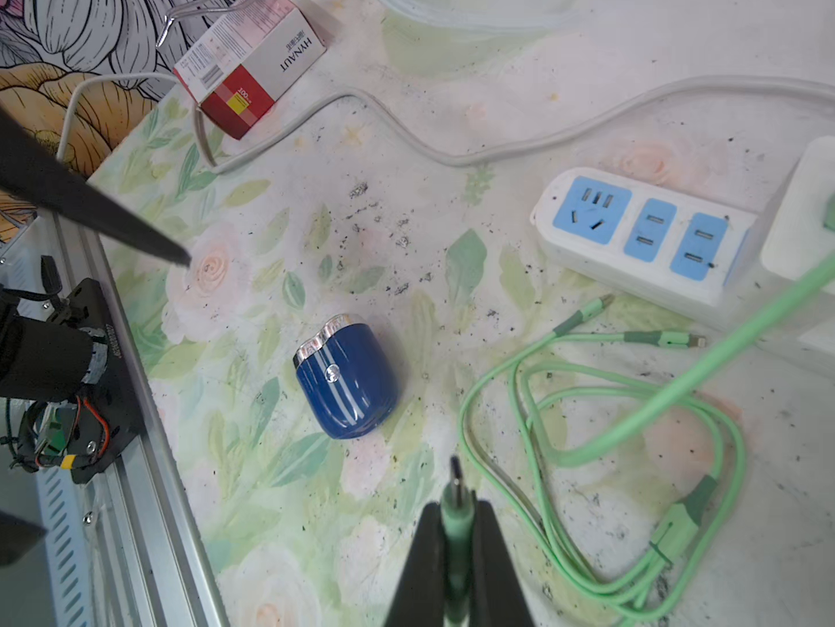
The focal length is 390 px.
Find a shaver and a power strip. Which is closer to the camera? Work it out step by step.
Shaver: at (348, 381), depth ≈ 23.5 cm
Power strip: at (633, 235), depth ≈ 20.8 cm
Comparison: 20.8 < 23.5
Closer: power strip
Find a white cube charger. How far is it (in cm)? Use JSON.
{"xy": [801, 230], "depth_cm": 13.4}
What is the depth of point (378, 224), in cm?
30.9
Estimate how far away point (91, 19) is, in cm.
46.5
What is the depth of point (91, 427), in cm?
32.6
